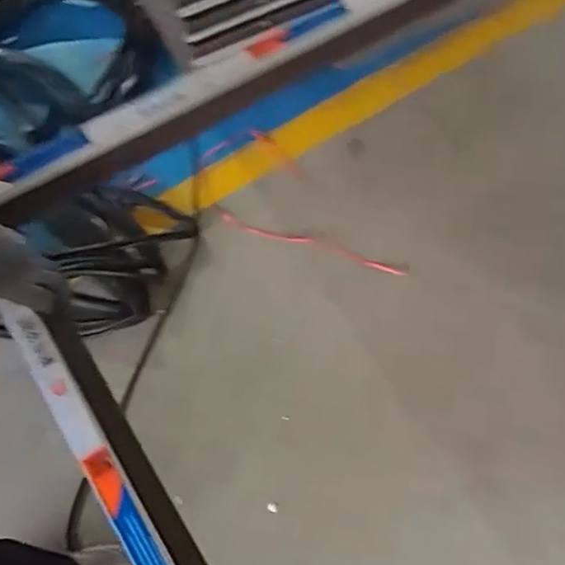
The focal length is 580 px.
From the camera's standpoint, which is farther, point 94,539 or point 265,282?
point 265,282

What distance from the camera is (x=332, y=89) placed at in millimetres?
1388

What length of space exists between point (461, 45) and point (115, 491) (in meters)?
1.424

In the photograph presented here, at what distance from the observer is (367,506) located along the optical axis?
110.6 cm

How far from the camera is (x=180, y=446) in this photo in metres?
1.095

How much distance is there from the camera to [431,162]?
1.402 meters

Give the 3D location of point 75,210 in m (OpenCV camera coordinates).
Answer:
(-0.462, -0.162, 1.318)

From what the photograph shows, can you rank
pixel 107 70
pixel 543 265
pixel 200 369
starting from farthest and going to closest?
pixel 107 70
pixel 543 265
pixel 200 369

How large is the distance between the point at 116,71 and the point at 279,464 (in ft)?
3.768

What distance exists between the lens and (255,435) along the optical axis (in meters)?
1.131

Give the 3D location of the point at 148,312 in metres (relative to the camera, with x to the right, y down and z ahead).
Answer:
(-0.279, 0.060, 1.235)

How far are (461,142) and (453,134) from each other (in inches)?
1.11

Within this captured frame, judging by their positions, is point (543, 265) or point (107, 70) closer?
point (543, 265)

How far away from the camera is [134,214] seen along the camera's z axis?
4.410ft

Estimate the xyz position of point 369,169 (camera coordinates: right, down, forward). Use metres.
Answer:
(0.214, -0.279, 1.418)

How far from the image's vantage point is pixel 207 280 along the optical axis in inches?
49.51

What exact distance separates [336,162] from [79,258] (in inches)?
24.89

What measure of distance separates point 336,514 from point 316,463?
0.310 ft

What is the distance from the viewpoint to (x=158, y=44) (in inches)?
63.04

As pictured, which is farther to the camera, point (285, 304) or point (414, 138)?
point (414, 138)

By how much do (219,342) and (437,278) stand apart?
550 millimetres

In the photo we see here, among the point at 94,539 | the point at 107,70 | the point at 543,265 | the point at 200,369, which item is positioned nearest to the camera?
the point at 94,539

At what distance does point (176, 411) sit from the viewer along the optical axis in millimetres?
1137
